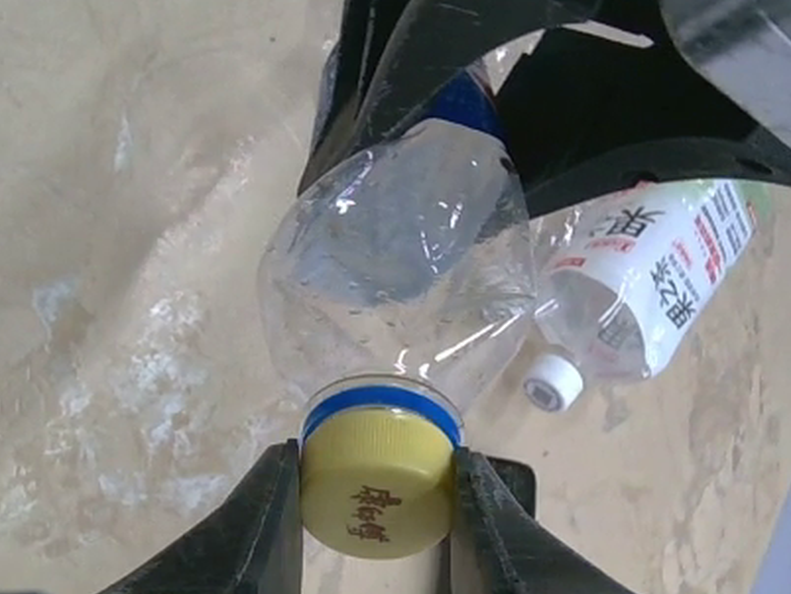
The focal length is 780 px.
If the gripper drifted off the white printed label at (660, 244) and ended up over the bottle at (398, 274), which way did it drift, left or right? Answer: left
If a laser dot intended for the white printed label at (660, 244) fell on the bottle at (398, 274), would the dot be off to the left or right of where it should be? Answer: left
If this photo were turned upside down, which would then appear higher in it: the yellow cap at (376, 467) or the bottle at (398, 274)? Answer: the yellow cap
Imagine walking toward the camera from a point far beyond both objects along its line of sight. Which would you reach first, the white cap at (551, 384) or the yellow cap at (376, 467)? Answer: the white cap
An arrow drawn on the photo from the yellow cap at (376, 467) to the white cap at (551, 384) points which way horizontally, right or left? Answer: right
Setting something down next to the white cap at (551, 384) but not between the yellow cap at (376, 467) and the white cap at (551, 384), which side of the white cap at (551, 384) should it go, left or right? Answer: right
